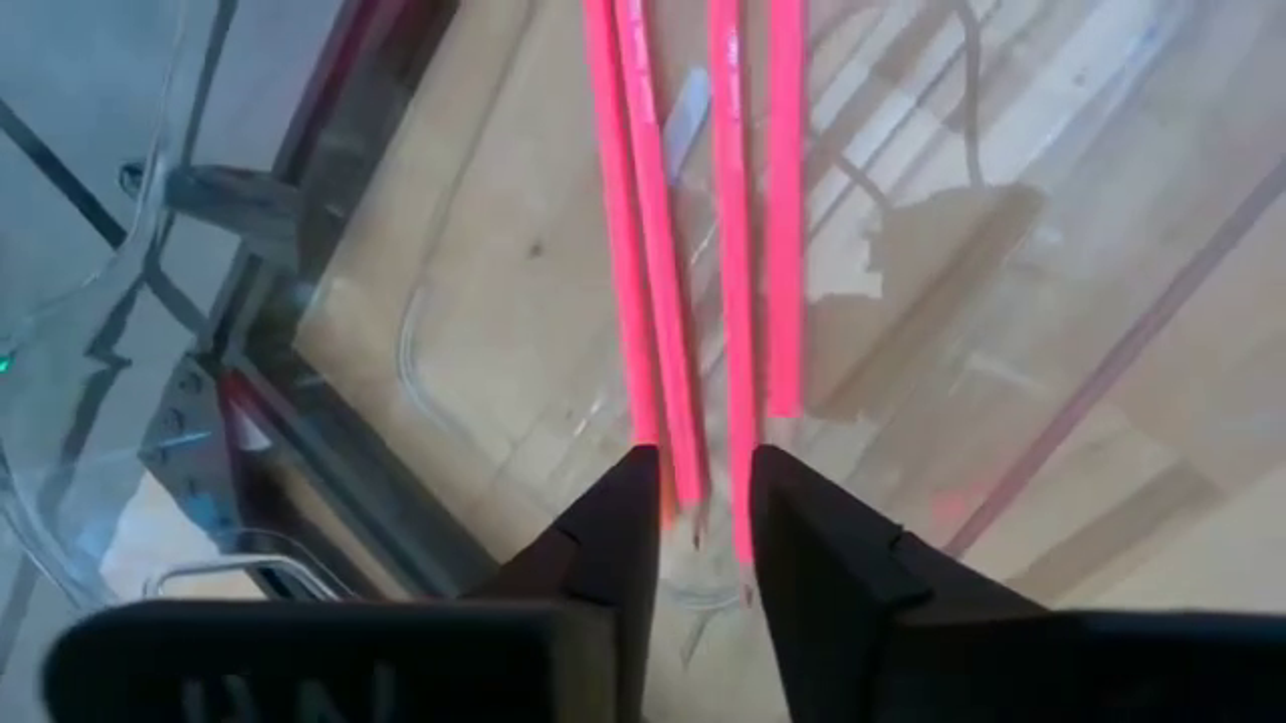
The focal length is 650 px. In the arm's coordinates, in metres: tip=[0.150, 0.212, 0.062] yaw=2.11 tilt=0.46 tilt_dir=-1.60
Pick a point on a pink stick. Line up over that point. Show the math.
Pink stick: pixel (646, 173)
Spot straight below the gripper: (792, 409)
Gap right in the picture ≈ -0.040 m
Gap up in the picture ≈ 0.065 m
Picture right, in the arm's axes = (cos(yaw), sin(yaw)) = (cos(2.11), sin(2.11)) = (-0.513, 0.858)
Picture up, in the arm's axes = (-sin(yaw), cos(yaw)) = (-0.858, -0.513)
Move = gap right · picture right + gap up · picture up = -0.040 · (-0.513, 0.858) + 0.065 · (-0.858, -0.513) = (-0.035, -0.068) m
New position = tip + move = (0.150, 0.212) + (-0.035, -0.068) = (0.115, 0.144) m
Distance to move = √((-0.035)² + (-0.068)²) = 0.076 m
Lined up before moving (within 0.02 m)? 0.076 ≥ 0.02, so no
